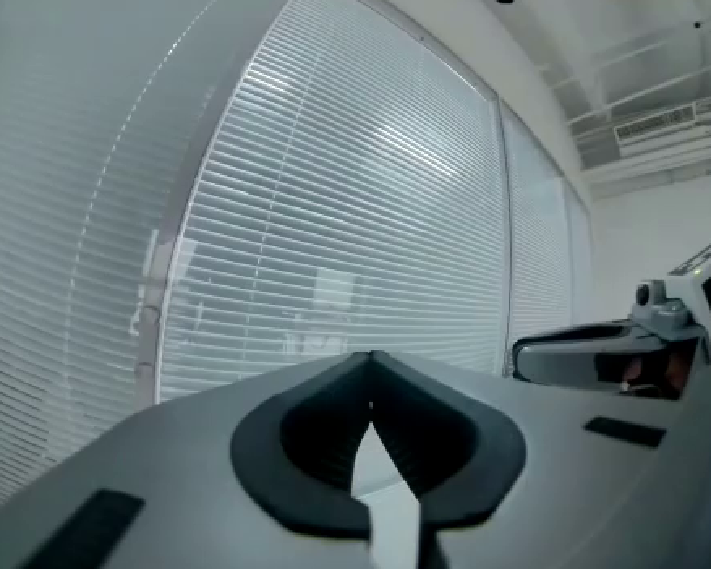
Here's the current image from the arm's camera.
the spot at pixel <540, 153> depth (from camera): 118.9 cm
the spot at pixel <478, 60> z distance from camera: 85.9 cm
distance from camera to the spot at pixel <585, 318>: 166.2 cm
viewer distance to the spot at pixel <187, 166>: 37.0 cm
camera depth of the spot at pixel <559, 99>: 165.0 cm
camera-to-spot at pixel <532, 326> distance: 101.8 cm
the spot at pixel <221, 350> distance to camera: 42.2 cm
